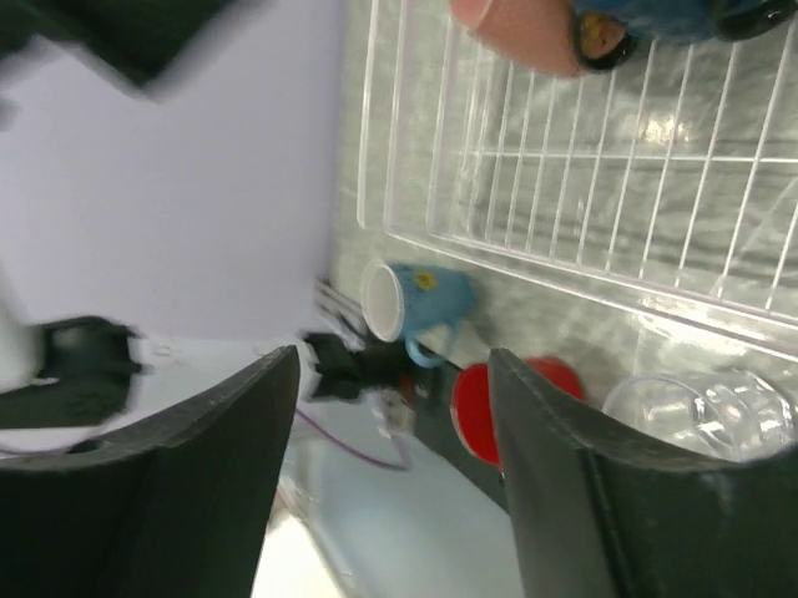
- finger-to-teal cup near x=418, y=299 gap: 35.2 cm.
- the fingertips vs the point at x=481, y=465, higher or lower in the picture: Higher.
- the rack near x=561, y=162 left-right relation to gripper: Right.
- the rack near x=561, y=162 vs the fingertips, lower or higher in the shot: Higher.
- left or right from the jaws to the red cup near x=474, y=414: Right.
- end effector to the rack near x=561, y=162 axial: 29.3 cm.
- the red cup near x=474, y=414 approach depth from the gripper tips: 13.0 cm.
